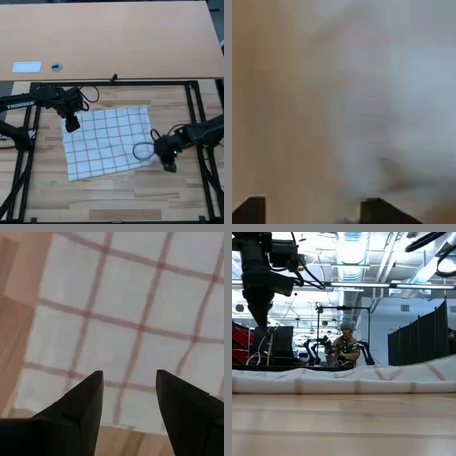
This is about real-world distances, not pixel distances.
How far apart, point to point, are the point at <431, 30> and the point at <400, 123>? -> 1.3 inches
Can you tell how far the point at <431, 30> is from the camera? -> 6.4 inches
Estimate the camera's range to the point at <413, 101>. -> 6.4 inches
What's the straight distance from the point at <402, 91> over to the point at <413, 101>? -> 0.2 inches
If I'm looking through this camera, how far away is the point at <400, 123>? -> 6.4 inches
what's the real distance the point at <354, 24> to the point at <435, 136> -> 1.9 inches
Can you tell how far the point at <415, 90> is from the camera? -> 6.4 inches
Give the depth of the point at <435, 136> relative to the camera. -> 6.3 inches
